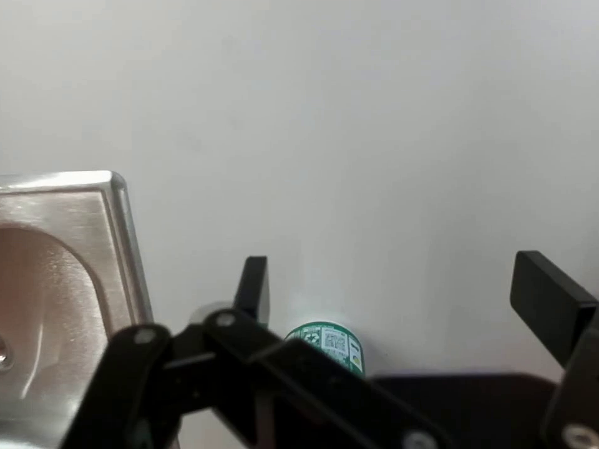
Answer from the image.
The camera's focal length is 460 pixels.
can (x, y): (339, 343)
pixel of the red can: Not in this picture.
